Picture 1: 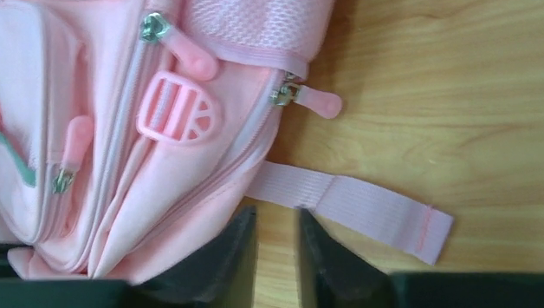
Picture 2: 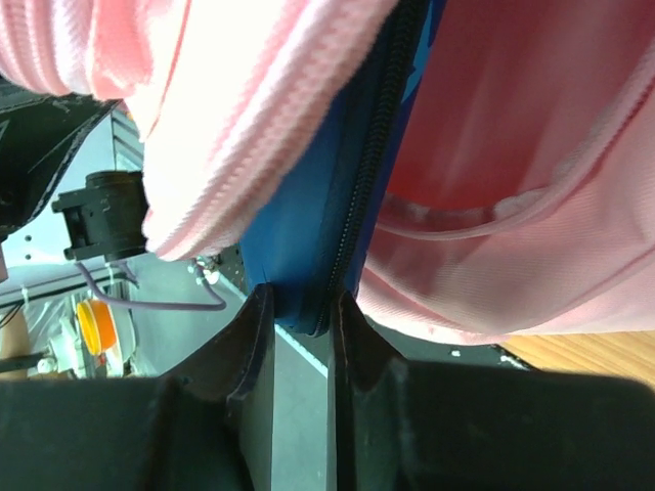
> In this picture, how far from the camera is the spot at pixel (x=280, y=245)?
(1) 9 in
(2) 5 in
(2) 5 in
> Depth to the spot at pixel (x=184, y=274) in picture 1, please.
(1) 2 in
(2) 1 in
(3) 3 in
(3) 3 in
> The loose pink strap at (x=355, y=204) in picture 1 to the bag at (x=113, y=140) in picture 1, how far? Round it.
5 in
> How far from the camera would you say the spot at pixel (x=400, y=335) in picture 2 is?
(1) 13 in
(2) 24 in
(1) 13 in
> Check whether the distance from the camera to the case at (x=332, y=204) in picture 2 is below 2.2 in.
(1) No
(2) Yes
(1) No
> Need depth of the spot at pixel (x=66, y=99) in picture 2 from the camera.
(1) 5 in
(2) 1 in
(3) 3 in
(1) 5 in
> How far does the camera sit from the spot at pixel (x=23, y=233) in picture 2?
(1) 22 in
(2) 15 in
(2) 15 in
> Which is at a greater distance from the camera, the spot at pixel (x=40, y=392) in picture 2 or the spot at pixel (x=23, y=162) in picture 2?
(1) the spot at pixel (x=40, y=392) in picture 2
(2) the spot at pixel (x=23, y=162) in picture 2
(2) the spot at pixel (x=23, y=162) in picture 2
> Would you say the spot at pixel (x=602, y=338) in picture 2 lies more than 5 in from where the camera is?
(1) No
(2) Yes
(2) Yes
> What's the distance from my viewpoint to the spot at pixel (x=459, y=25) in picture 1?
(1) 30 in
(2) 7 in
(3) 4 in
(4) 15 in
(2) 7 in
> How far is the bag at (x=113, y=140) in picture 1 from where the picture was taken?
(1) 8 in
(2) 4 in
(1) 8 in
